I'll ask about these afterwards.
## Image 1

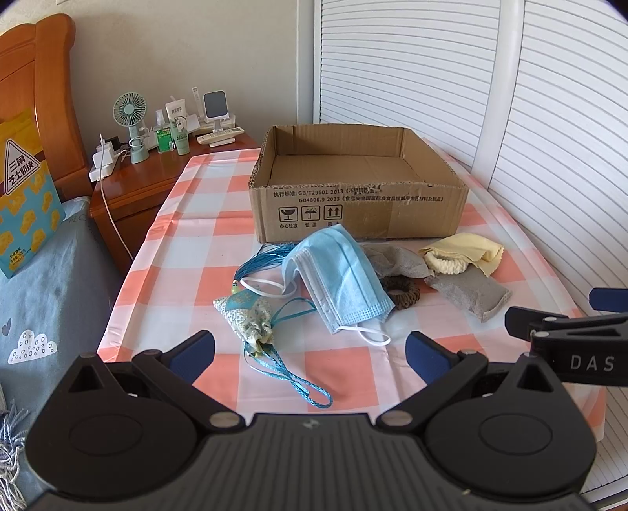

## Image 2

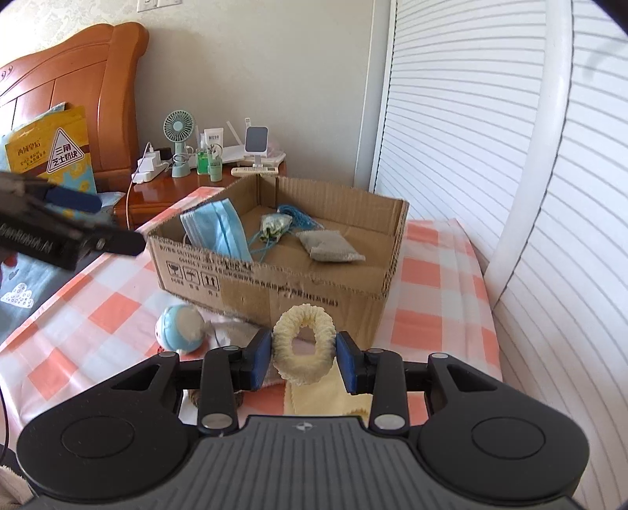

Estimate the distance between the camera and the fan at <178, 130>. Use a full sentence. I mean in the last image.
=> The z-distance from the camera to the fan at <178, 130> is 0.765 m.
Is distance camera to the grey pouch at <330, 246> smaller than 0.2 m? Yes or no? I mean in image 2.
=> No
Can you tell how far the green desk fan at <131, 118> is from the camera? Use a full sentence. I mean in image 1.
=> The green desk fan at <131, 118> lies at roughly 0.637 m from the camera.
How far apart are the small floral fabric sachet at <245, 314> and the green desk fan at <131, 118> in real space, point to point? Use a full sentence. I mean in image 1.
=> Measured point to point, the small floral fabric sachet at <245, 314> and the green desk fan at <131, 118> are 0.748 m apart.
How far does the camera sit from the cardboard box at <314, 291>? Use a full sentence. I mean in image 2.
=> Measured from the camera, the cardboard box at <314, 291> is 0.237 m away.
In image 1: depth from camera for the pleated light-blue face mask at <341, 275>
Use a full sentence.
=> From the look of it, the pleated light-blue face mask at <341, 275> is 0.246 m from the camera.
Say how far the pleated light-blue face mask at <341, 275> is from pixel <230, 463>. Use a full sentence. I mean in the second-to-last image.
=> Taking depth into account, the pleated light-blue face mask at <341, 275> and pixel <230, 463> are 0.207 m apart.
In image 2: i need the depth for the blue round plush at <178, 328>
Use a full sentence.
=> The estimated depth of the blue round plush at <178, 328> from the camera is 0.235 m.
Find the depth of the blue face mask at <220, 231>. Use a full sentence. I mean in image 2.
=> The range from the camera to the blue face mask at <220, 231> is 0.306 m.
